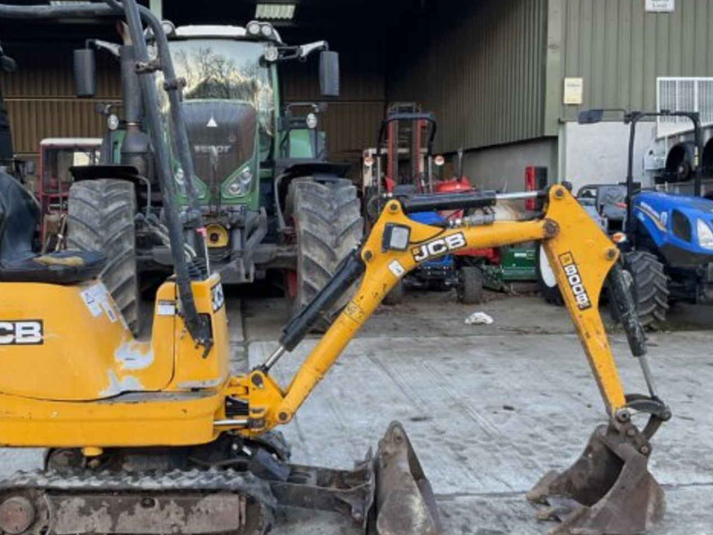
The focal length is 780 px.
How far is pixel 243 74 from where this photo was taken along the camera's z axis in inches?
317

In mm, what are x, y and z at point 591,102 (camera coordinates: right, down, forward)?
(3419, -2409, 11681)

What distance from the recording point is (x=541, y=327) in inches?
317

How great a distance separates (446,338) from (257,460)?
13.9 feet

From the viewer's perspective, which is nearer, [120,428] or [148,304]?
[120,428]

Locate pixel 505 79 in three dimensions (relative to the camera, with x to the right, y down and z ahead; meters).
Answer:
(2.47, -3.13, 13.22)

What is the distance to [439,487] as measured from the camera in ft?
12.5

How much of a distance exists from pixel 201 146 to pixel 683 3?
8251mm

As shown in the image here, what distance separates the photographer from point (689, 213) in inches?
306

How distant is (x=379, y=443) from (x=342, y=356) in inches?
110

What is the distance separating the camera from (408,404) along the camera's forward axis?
5170 millimetres

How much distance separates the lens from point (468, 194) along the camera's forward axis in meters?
3.32

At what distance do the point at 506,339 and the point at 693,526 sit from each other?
3.92 m

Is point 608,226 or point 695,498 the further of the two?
point 608,226

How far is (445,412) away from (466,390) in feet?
1.87

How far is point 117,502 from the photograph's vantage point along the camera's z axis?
2.97 metres

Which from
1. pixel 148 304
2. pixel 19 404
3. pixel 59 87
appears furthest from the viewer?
pixel 59 87

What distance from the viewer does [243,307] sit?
361 inches

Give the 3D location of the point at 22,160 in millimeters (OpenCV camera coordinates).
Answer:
(-4751, -1517, 10667)

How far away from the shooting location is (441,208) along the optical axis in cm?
330

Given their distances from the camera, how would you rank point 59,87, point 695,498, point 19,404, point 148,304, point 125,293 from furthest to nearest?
point 59,87
point 148,304
point 125,293
point 695,498
point 19,404

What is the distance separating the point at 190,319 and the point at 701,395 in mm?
3938

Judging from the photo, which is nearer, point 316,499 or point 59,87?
point 316,499
